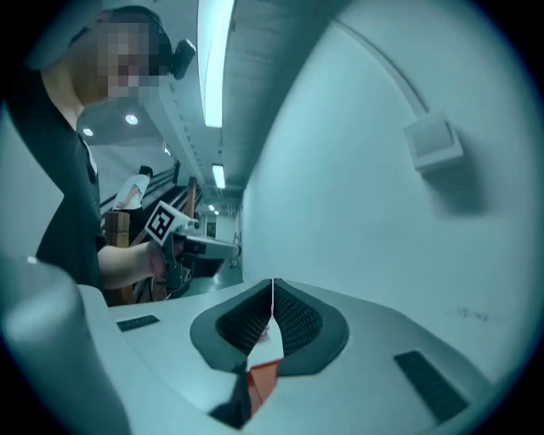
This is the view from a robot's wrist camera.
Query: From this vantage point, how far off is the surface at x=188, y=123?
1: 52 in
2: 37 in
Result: 1: 52 in
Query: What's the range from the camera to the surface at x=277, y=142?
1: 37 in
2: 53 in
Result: 1: 37 in
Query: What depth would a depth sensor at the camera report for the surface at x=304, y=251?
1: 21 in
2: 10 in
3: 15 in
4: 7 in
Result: 1: 21 in
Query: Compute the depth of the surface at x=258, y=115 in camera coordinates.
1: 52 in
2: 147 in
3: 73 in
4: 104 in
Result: 1: 52 in
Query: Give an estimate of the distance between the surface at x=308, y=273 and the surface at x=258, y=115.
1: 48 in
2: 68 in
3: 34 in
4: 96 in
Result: 2: 68 in
